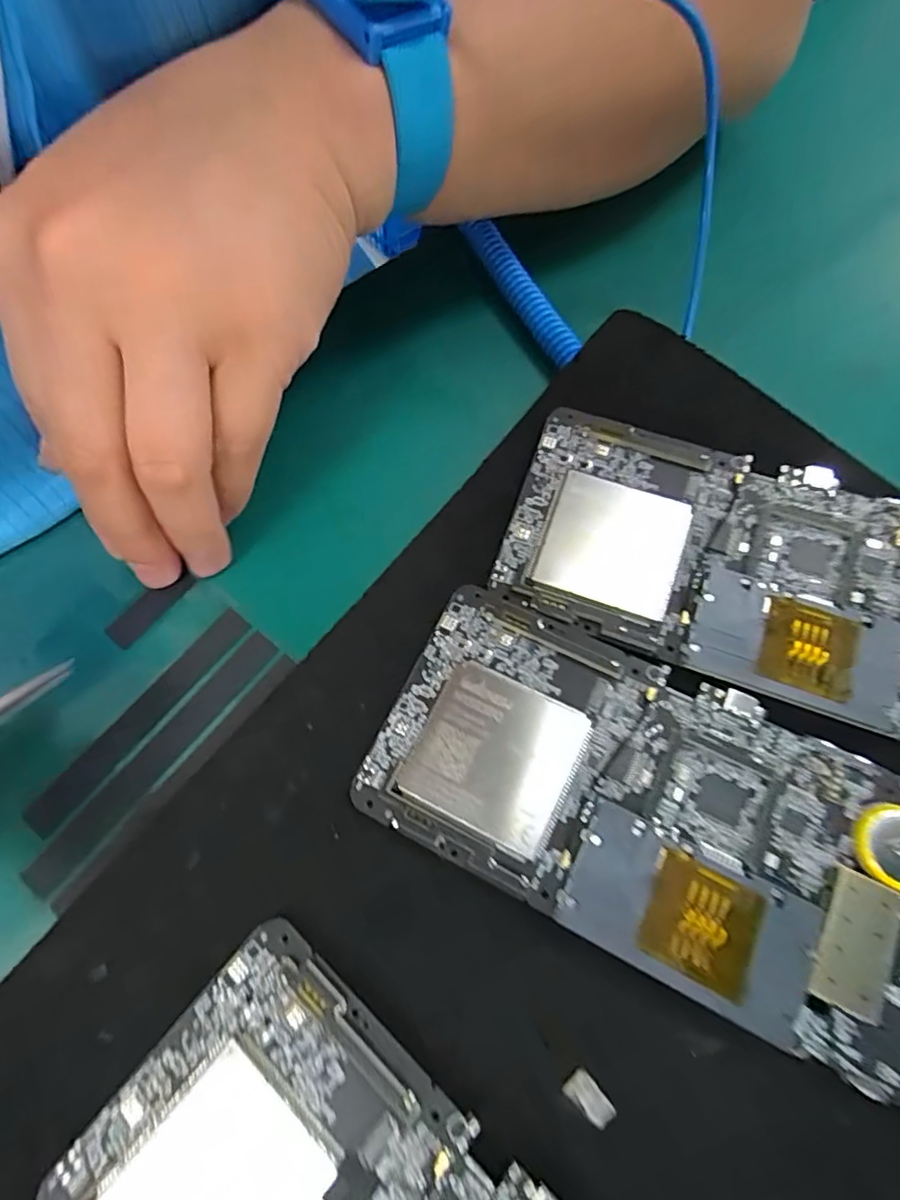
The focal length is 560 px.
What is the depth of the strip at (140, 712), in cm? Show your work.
Endpoints: (31, 829), (243, 617)
True size ≈ 9.1 cm
Apparent size = sqrt((243 - 31)^2 + (829 - 617)^2) = 300 px
Distance from the camera = focal length * true size / apparent size = 560 * 9.1 / 300 = 17.0 cm
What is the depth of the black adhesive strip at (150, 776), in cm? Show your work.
Endpoints: (261, 632), (24, 884)
True size ≈ 10.4 cm
Apparent size = sqrt((261 - 24)^2 + (884 - 632)^2) = 346 px
Distance from the camera = focal length * true size / apparent size = 560 * 10.4 / 346 = 16.8 cm
